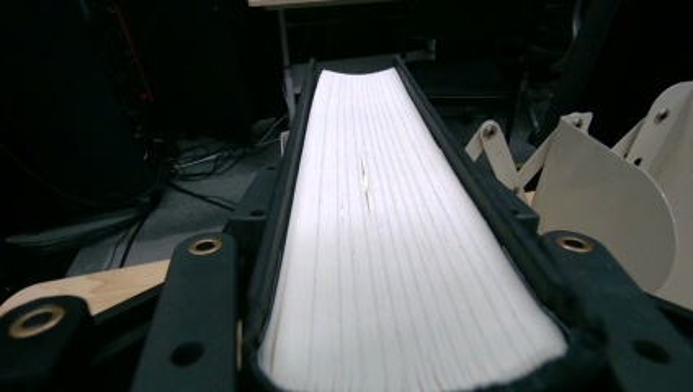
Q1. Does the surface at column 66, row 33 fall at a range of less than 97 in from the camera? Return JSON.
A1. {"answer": true}

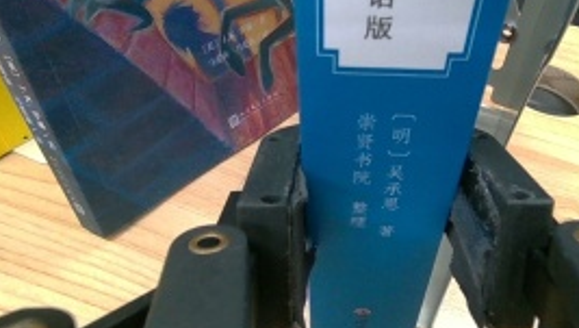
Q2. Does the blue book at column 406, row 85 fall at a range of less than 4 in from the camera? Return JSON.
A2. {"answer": true}

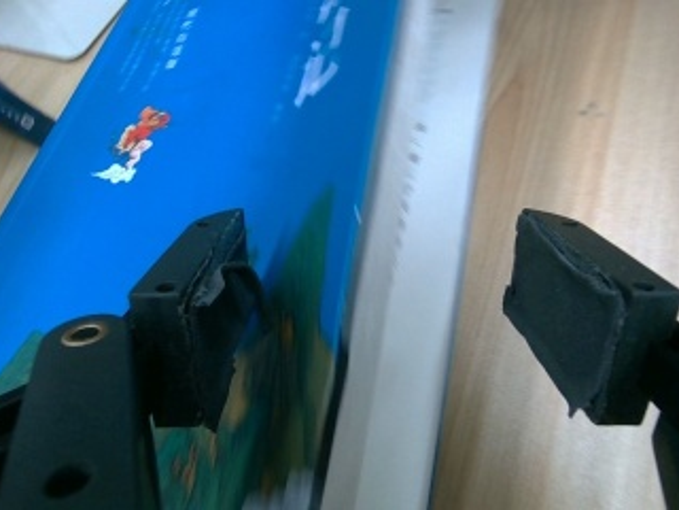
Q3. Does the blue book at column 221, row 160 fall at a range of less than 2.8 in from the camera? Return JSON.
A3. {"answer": false}

